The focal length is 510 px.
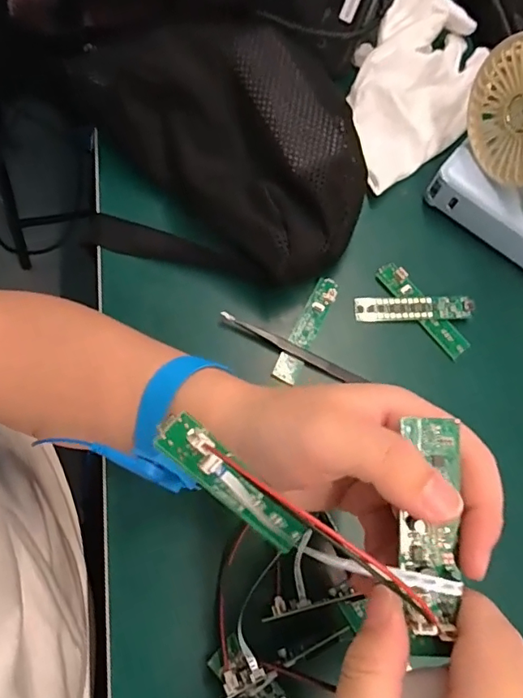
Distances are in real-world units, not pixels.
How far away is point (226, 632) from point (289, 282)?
0.234m

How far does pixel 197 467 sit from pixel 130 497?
0.141 m

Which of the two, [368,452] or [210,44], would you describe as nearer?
[368,452]

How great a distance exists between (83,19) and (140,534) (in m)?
0.384

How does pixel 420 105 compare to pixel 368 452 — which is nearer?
pixel 368 452

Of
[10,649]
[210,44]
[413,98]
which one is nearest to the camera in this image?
[10,649]

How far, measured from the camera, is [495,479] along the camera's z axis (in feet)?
0.605

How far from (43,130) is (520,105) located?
0.751 m

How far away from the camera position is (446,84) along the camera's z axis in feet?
1.408

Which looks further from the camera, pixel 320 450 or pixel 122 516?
pixel 122 516

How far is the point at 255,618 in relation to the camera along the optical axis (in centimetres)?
29.2

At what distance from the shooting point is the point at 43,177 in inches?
36.60

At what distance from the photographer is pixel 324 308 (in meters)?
0.368

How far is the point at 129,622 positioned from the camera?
0.292 metres

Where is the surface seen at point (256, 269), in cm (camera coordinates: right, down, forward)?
(-0.4, -5.5, 36.5)

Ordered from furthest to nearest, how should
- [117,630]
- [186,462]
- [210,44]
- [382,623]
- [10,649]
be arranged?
[210,44], [117,630], [10,649], [186,462], [382,623]

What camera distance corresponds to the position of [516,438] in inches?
13.94

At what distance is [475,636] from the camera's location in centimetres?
16.1

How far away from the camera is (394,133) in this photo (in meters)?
0.415

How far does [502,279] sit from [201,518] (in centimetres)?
28.8

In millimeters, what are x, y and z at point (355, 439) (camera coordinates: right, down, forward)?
(33, 33, 178)

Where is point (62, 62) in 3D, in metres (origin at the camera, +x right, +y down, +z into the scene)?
(-0.159, -0.226, 0.416)

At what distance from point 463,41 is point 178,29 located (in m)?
0.254
